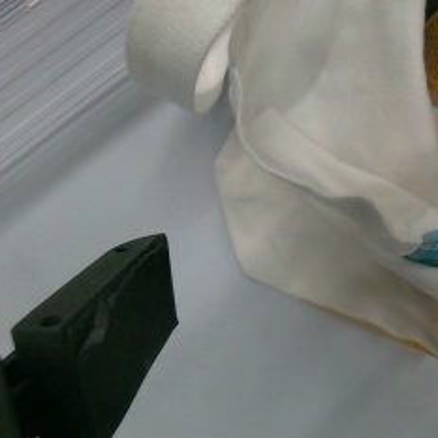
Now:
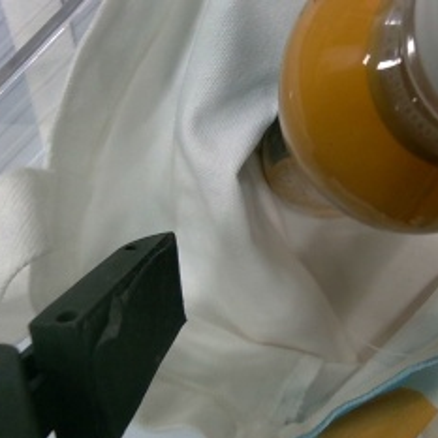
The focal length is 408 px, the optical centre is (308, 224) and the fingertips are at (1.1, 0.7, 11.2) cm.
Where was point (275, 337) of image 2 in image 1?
[411, 179]
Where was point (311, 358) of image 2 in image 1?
out of view
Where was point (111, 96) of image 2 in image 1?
out of view
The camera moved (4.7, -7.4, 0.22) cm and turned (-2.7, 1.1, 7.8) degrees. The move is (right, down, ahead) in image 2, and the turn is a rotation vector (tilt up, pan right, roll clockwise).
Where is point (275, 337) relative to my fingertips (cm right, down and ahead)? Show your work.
Match in image 1: (411, 179)
Lens distortion: small
Without the rotation = (411, 179) rotated by (2.7, -1.1, -7.8) degrees = (395, 147)
Disparity in y = 147 - 337 = -190 px
Pixels from centre = 147 - 224 = -77 px
Depth = (focal length · move down - pixels from centre · move ahead) / disparity = (408 · (-7.4) - (-77) · 0.22) / (-190) = (-3019.2 - (-16.94)) / (-190) = -3002.26 / (-190) = 15.8 cm
Right of the camera = (x - centre x) · depth / focal length = (275 - 308) · 15.8 / 408 = -1.3 cm
Down from the camera = (y - centre y) · depth / focal length = (337 - 224) · 15.8 / 408 = 4.4 cm
From the fingertips = (right, down, depth) - fingertips = (-1.3, 4.4, 15.8) - (1.1, 0.7, 11.2) = (-2.4, 3.7, 4.6) cm
Between the fingers? no
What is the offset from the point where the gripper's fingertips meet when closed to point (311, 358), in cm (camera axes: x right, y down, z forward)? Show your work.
Match in image 1: out of view, so can't triangulate
Depth ≈ 16.3 cm
Right of the camera = (x - centre x) · depth / focal length = (311 - 308) · 16.3 / 408 = 0.1 cm
Down from the camera = (y - centre y) · depth / focal length = (358 - 224) · 16.3 / 408 = 5.4 cm
From the fingertips = (right, down, depth) - fingertips = (0.1, 5.4, 16.3) - (1.1, 0.7, 11.2) = (-1.0, 4.7, 5.1) cm
Between the fingers? no
